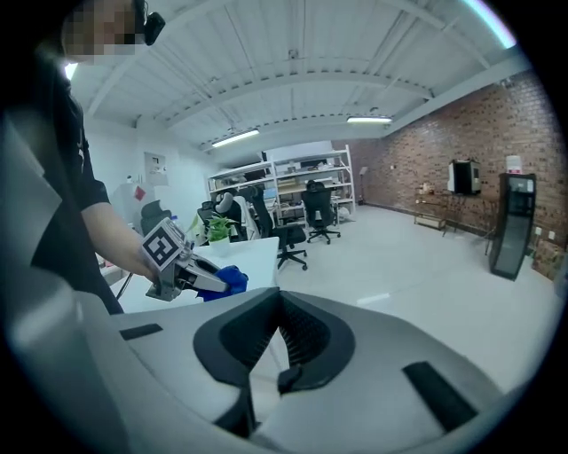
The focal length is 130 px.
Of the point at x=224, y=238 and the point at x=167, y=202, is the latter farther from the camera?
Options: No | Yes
Yes
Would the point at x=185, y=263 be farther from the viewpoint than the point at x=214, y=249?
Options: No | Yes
No
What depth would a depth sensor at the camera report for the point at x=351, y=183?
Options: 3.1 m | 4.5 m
3.1 m
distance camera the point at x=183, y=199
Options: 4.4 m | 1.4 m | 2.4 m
2.4 m
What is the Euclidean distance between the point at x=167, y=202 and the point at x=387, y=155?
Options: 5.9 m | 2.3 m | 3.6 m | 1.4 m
5.9 m
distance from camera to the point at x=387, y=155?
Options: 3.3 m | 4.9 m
3.3 m
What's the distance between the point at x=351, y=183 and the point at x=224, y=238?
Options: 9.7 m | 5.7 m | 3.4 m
3.4 m
